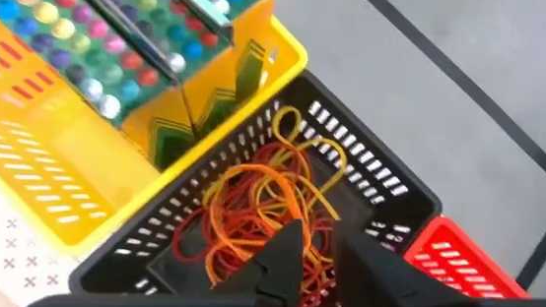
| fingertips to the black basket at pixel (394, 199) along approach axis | 3.1 inches. |
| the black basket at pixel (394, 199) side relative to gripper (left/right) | Right. |
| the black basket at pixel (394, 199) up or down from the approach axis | Down. |
